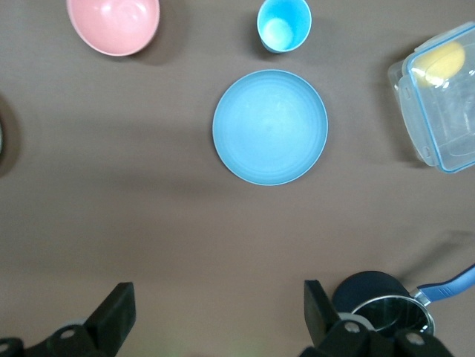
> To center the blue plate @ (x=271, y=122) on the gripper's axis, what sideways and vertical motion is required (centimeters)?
The gripper should go 7.1cm to the right and 12.0cm up.
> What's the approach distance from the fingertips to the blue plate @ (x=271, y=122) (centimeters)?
Looks like 36.6cm.
